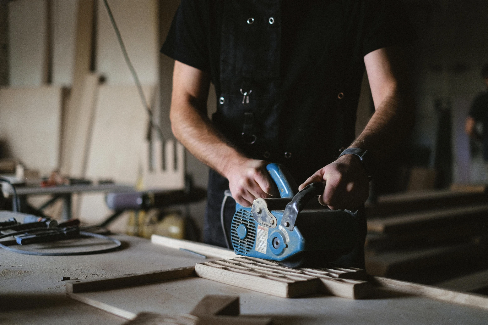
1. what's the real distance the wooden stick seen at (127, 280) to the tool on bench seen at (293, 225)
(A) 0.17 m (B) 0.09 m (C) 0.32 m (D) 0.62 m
C
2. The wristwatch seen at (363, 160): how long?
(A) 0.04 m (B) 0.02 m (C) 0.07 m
C
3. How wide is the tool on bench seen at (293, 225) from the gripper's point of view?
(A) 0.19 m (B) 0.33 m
A
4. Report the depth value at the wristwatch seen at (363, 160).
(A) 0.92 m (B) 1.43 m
B
